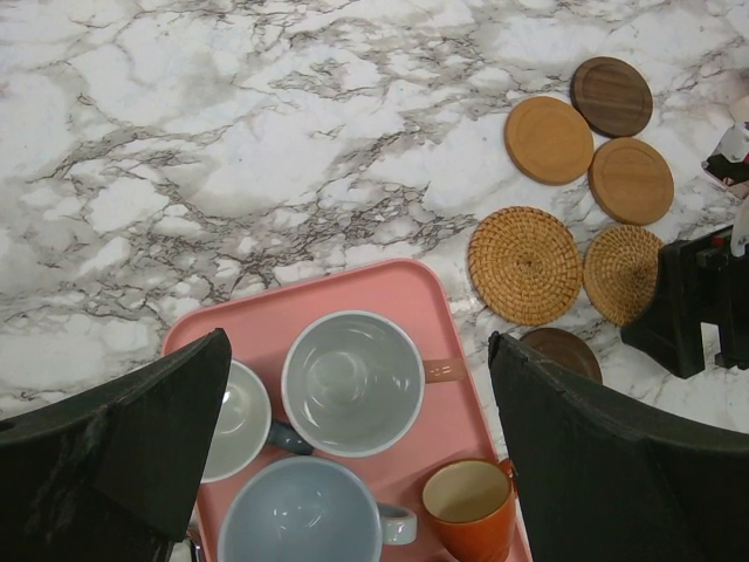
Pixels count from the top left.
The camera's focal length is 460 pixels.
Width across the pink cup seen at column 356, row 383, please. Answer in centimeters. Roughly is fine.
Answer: 8 cm
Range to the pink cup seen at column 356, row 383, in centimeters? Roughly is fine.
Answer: 32 cm
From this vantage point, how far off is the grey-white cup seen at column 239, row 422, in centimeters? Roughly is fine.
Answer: 30 cm
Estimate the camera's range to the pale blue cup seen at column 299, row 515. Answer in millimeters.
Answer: 296 mm
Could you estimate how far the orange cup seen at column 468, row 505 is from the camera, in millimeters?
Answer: 321 mm
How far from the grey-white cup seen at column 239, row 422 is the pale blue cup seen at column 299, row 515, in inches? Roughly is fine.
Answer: 3 in
